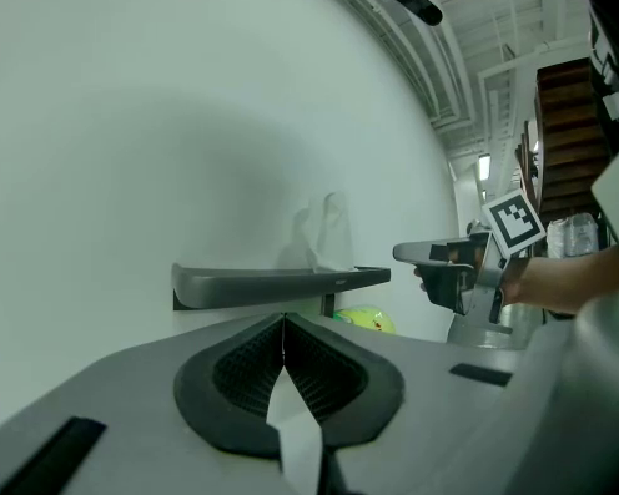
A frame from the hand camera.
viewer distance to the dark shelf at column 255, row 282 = 0.129 m
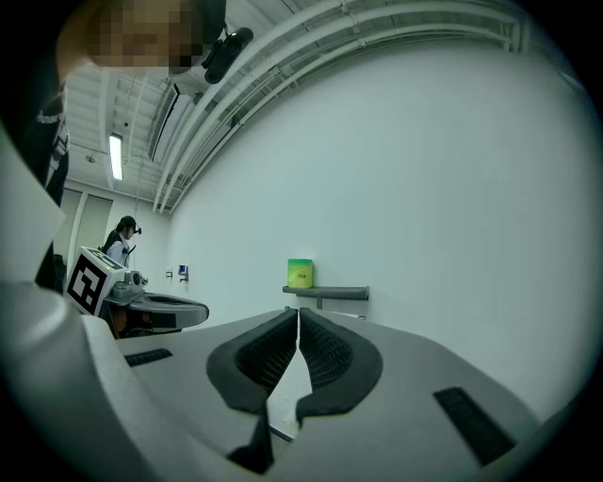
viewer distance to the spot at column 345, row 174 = 0.543 m
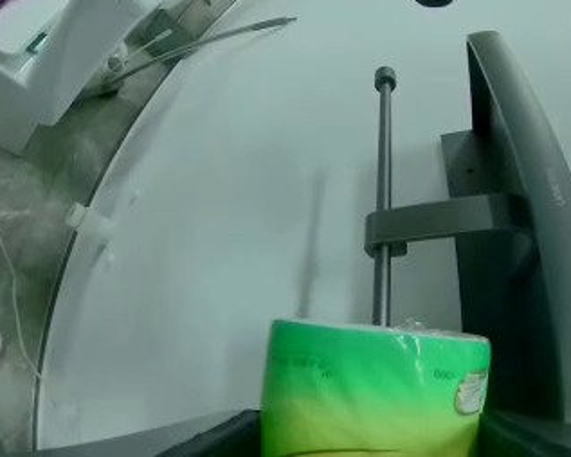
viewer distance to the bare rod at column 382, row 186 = 0.141 m
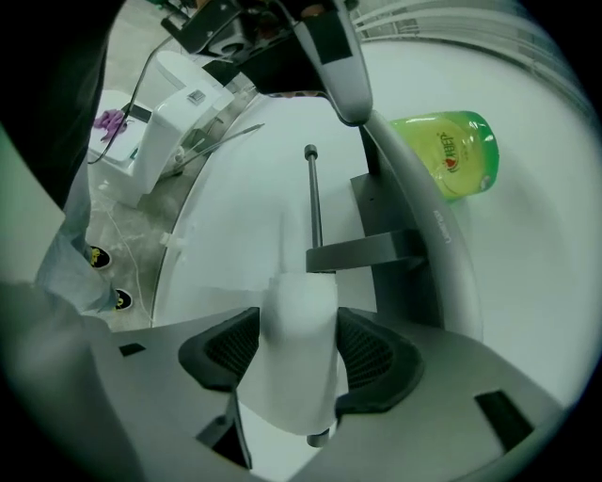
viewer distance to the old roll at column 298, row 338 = 0.073 m
